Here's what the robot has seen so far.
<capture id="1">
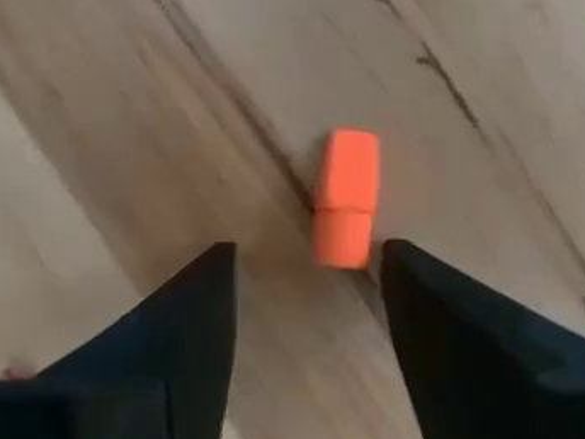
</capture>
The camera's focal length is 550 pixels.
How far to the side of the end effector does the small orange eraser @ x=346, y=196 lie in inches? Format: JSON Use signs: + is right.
{"right_in": 0.2}
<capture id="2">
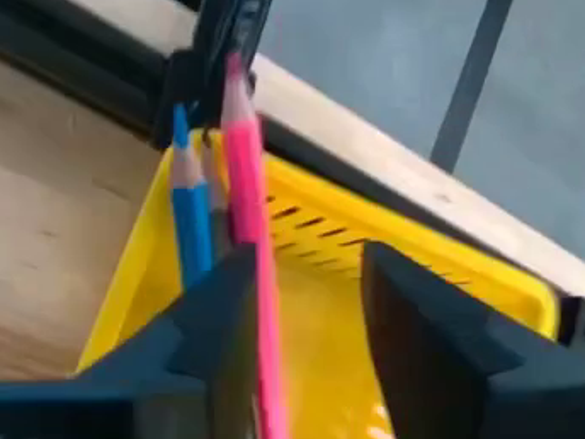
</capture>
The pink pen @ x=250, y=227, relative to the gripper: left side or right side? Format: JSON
{"value": "left"}
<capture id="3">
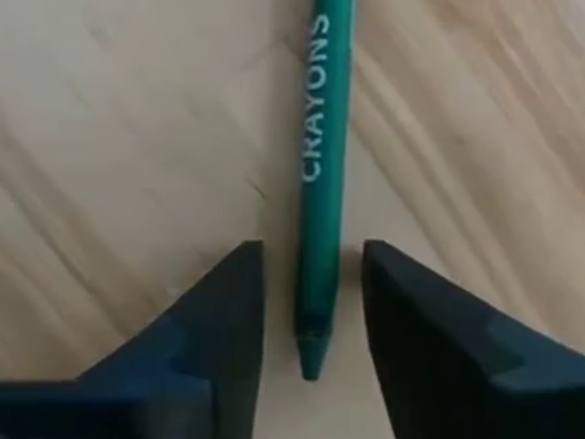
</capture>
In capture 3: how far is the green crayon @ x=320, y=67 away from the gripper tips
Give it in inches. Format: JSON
{"value_in": 1.5}
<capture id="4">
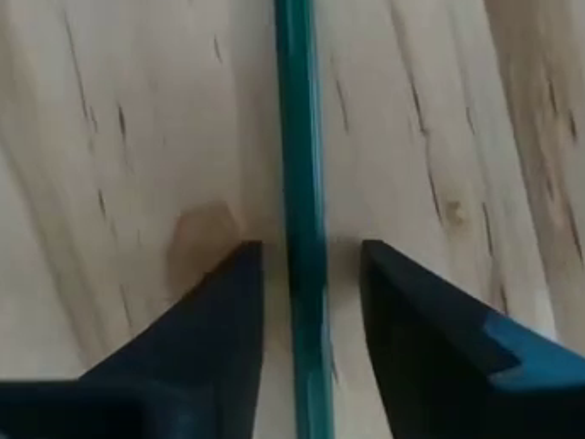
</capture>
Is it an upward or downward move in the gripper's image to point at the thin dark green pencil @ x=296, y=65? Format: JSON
{"value": "up"}
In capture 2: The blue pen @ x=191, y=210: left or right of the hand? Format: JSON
{"value": "left"}
